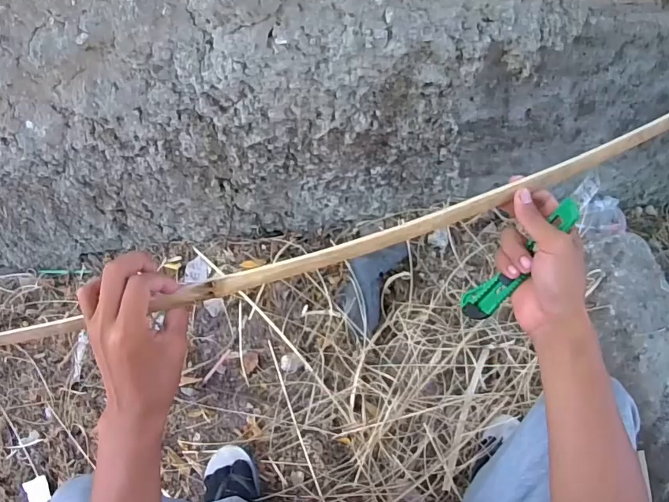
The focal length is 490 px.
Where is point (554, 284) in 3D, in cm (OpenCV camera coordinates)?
(17.6, 3.2, 36.2)

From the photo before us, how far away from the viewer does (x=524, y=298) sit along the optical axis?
1.323 feet

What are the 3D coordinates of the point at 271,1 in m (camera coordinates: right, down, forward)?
(-0.086, -0.344, 0.611)

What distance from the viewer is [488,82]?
30.93 inches

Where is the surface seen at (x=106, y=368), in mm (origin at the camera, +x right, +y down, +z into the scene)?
(-172, 96, 341)

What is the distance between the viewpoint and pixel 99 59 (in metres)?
0.638

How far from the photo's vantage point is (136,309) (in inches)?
13.07

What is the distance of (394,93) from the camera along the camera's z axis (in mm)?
772

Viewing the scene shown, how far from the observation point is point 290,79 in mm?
712

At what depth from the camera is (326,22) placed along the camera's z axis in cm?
65.2

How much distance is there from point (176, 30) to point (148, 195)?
0.349m

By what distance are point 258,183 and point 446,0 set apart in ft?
1.510

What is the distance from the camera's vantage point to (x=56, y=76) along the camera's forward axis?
64.1cm

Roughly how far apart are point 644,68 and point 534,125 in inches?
11.39

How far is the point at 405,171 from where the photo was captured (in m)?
0.923

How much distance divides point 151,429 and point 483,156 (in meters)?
0.806
